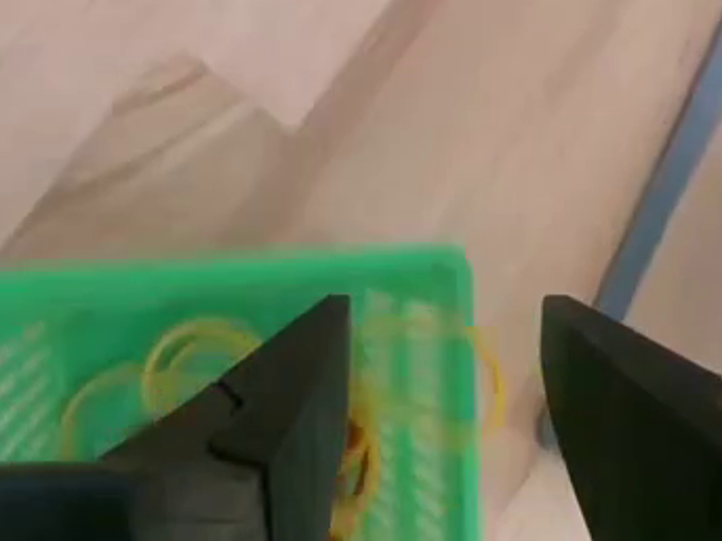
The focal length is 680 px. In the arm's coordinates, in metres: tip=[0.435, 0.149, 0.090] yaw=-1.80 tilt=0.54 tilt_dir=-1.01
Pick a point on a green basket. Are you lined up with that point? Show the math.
Green basket: pixel (53, 325)
Spot straight below the gripper: (297, 267)
Gap right in the picture ~ -0.066 m
Gap up in the picture ~ -0.013 m
Picture right, in the arm's axes = (cos(yaw), sin(yaw)) = (cos(-1.80), sin(-1.80)) = (-0.227, -0.974)
Picture up, in the arm's axes = (-sin(yaw), cos(yaw)) = (0.974, -0.227)
Move = gap right * picture right + gap up * picture up = -0.066 * (-0.227, -0.974) + (-0.013) * (0.974, -0.227) = (0.002, 0.067) m
Goal = tip + move = (0.435, 0.149) + (0.002, 0.067) = (0.437, 0.216) m
Length of the move = sqrt(0.002**2 + 0.067**2) = 0.067 m
Lined up (within 0.02 m)? 0.067 >= 0.02, so no
